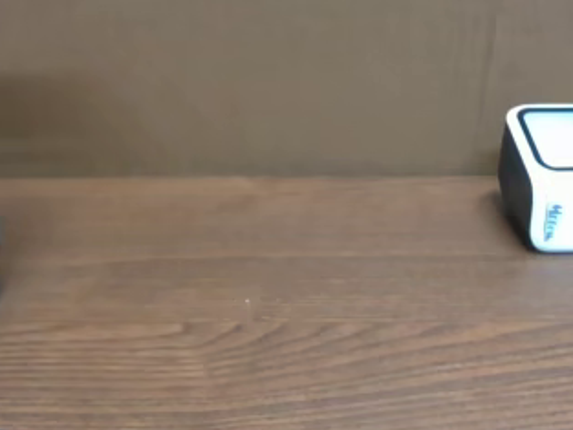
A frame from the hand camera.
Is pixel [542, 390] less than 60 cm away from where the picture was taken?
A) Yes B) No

A

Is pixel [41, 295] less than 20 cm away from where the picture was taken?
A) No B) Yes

A

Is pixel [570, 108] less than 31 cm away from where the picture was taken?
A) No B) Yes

A

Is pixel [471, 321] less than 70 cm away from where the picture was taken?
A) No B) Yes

B

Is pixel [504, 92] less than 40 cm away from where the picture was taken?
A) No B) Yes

A

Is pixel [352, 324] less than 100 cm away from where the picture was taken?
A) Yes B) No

A

